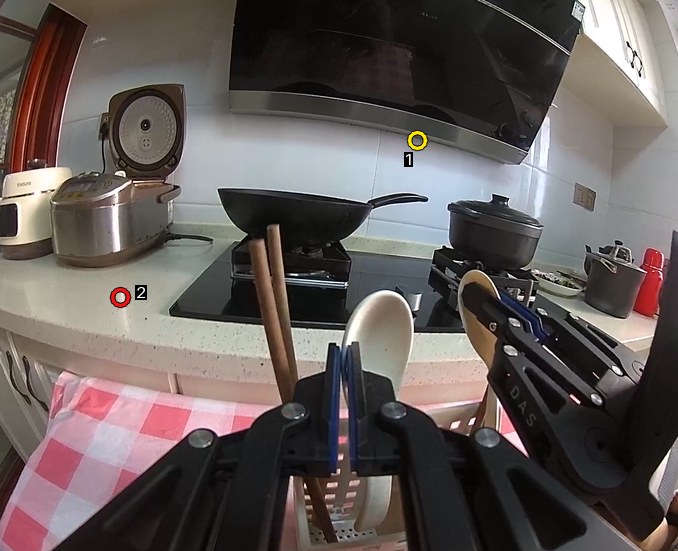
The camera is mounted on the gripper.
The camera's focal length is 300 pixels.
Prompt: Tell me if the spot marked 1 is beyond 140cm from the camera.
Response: Nope.

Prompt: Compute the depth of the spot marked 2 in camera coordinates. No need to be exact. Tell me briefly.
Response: About 38cm.

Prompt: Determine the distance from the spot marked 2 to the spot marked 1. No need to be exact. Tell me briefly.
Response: Estimated: 87cm.

